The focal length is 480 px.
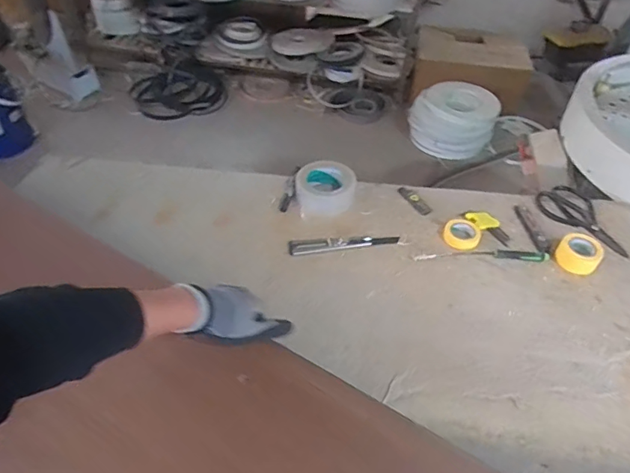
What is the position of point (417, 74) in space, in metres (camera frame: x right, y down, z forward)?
(0.535, -0.842, 2.491)

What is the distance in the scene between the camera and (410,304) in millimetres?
745

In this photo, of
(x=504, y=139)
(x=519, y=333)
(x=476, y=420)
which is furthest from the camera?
(x=504, y=139)

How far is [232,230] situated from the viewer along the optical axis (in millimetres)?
881

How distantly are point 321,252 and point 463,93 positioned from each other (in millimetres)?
1710

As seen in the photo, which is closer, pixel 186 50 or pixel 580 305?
pixel 580 305

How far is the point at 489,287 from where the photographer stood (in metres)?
0.78

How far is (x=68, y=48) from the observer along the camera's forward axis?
2.16 metres

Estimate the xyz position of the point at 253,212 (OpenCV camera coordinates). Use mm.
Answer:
(-117, -46, 906)

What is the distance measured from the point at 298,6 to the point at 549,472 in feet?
7.76

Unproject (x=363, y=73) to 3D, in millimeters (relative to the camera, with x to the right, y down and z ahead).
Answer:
(265, -880, 2583)

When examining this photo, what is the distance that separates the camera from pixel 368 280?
0.79m

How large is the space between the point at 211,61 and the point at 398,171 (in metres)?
1.16

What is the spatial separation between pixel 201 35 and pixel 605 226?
87.18 inches

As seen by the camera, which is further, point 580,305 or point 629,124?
point 629,124

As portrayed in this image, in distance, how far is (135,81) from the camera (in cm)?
247.2

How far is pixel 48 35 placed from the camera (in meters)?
2.16

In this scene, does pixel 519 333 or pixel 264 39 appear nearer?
pixel 519 333

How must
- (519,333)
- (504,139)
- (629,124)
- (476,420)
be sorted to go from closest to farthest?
1. (476,420)
2. (519,333)
3. (629,124)
4. (504,139)

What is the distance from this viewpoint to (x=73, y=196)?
41.80 inches

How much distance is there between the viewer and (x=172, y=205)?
920 millimetres

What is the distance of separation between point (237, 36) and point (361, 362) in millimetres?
2288

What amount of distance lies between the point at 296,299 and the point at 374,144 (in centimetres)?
184.7
